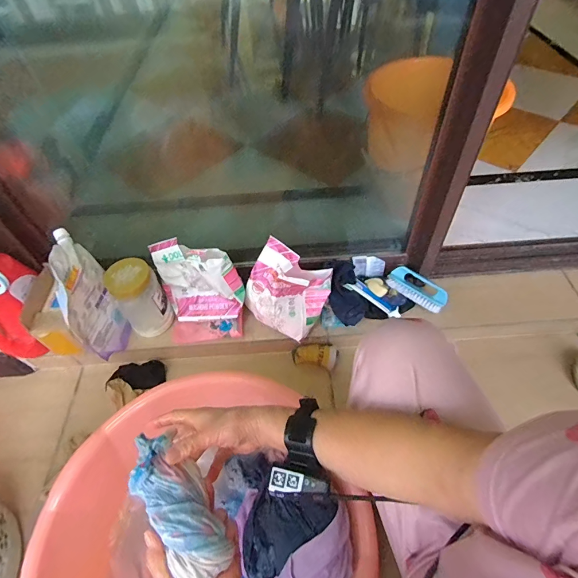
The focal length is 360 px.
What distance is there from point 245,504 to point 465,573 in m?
0.446

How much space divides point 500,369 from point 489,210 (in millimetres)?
445

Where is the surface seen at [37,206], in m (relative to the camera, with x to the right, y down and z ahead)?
(-0.572, -0.187, 0.819)

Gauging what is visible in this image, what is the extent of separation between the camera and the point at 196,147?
1259 millimetres

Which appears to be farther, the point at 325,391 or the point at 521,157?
the point at 521,157

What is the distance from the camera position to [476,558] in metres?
0.258

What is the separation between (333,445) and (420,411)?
0.337 feet

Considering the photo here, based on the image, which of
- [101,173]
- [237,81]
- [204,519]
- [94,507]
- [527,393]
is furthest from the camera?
[237,81]

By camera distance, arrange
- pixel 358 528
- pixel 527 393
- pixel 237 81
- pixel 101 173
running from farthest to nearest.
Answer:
pixel 237 81 → pixel 101 173 → pixel 527 393 → pixel 358 528

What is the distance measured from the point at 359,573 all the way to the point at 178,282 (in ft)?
2.063

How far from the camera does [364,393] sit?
435mm

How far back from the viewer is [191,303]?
0.843 meters

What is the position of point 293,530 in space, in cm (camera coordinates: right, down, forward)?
(0.7, 35.5, 52.7)

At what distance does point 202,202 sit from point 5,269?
1.797ft

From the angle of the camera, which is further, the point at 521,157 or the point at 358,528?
the point at 521,157

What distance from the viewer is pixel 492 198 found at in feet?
3.343

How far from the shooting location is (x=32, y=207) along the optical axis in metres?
0.802

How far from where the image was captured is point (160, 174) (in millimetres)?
1229

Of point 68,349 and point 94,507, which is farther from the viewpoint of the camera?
point 68,349

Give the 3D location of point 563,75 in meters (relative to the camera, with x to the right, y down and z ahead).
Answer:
(1.206, -0.937, 1.577)

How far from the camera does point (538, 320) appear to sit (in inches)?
33.73

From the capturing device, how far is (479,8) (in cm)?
48.0

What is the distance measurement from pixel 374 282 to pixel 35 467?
840mm
